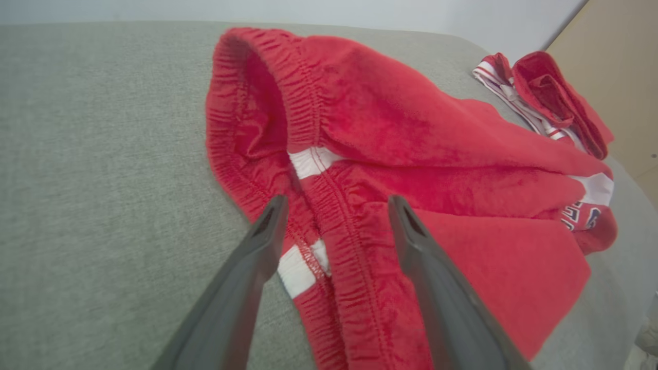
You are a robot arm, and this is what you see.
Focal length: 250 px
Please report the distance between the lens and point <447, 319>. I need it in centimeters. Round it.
6
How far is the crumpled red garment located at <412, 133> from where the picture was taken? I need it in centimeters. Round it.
13
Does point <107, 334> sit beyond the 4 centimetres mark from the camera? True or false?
True
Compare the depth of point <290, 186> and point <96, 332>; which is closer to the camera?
point <96, 332>
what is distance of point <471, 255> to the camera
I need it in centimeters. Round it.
12
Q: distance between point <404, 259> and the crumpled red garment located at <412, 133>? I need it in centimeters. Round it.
7
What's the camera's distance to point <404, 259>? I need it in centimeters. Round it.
8
